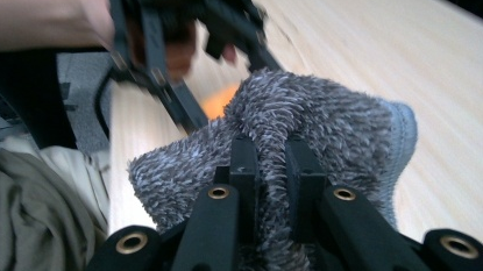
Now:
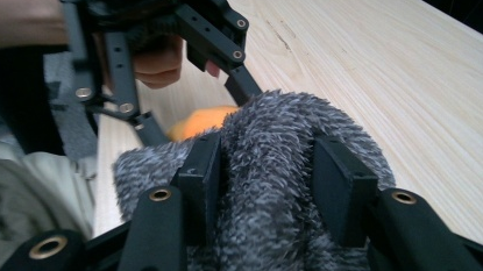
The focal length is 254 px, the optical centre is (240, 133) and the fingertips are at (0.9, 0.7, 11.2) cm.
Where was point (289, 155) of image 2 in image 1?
[285, 131]
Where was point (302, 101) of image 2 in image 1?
[290, 78]
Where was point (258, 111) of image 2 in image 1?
[250, 93]
